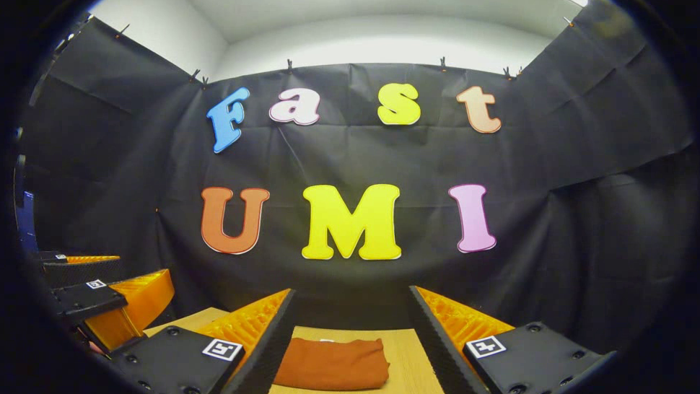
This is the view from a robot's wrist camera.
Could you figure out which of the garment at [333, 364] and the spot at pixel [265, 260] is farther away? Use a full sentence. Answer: Of the garment at [333, 364] and the spot at pixel [265, 260], the camera is farther from the spot at pixel [265, 260].
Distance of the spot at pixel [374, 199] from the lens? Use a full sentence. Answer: The spot at pixel [374, 199] appears at a camera distance of 77.7 cm.
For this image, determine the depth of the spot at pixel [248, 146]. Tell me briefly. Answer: The spot at pixel [248, 146] sits 82.1 cm from the camera.
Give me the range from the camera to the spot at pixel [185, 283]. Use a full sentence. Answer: The camera's distance to the spot at pixel [185, 283] comes out to 69.6 cm.
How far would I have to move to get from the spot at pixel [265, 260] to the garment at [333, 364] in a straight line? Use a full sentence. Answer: The actual distance between the spot at pixel [265, 260] and the garment at [333, 364] is close to 45.1 cm.
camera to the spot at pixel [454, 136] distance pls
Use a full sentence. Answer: From where the picture was taken, the spot at pixel [454, 136] is about 85.7 cm away.
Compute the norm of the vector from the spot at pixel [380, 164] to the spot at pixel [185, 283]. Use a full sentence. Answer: Between the spot at pixel [380, 164] and the spot at pixel [185, 283], the distance is 93.5 cm.
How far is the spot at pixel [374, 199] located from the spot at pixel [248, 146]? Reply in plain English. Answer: Straight-line distance, the spot at pixel [374, 199] to the spot at pixel [248, 146]: 53.0 cm.
